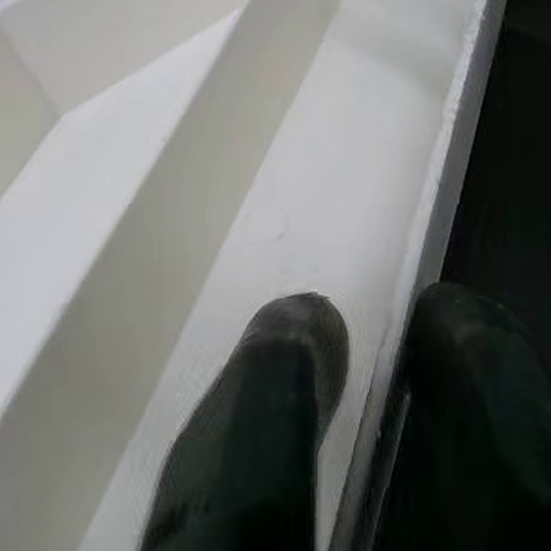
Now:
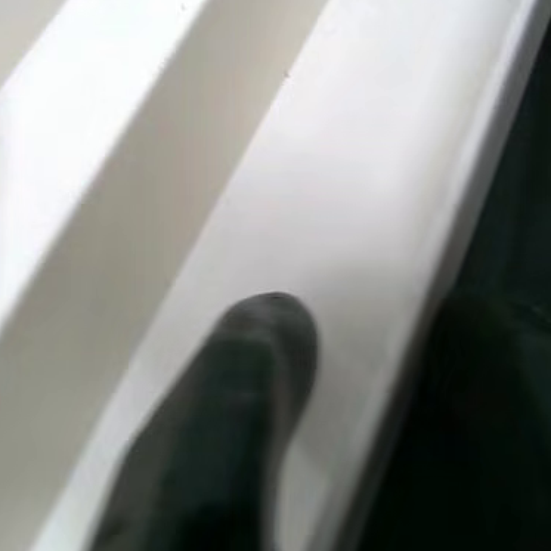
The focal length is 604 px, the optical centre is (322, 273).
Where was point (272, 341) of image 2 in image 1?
on the gripper
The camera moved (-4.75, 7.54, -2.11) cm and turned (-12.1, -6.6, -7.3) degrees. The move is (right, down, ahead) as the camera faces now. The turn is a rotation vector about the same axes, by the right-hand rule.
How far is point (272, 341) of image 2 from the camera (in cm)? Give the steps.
Match in image 1: it moves with the camera, so can't triangulate
Depth ≈ 7.4 cm
